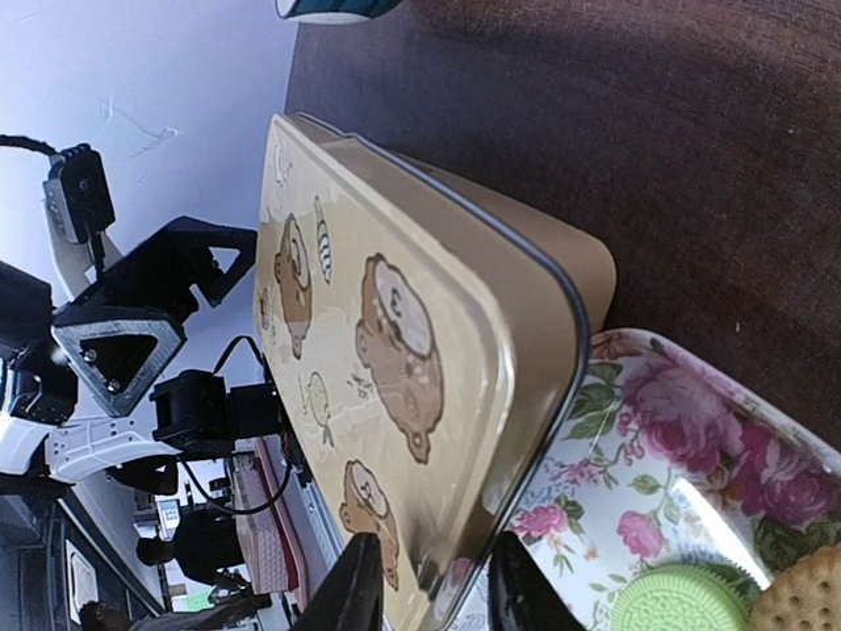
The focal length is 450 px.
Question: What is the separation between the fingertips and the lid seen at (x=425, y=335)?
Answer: About 5.1 cm.

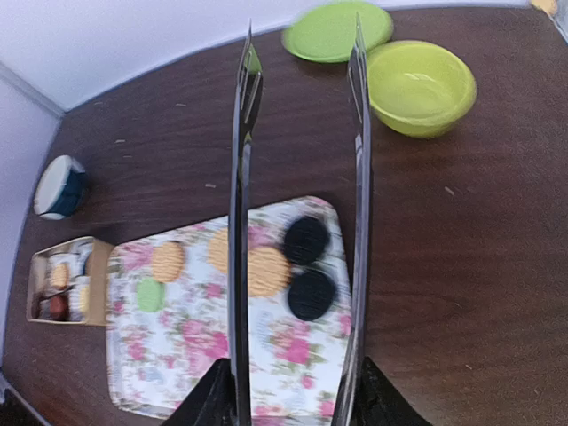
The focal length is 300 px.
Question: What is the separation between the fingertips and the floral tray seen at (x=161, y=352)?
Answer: About 27.5 cm.

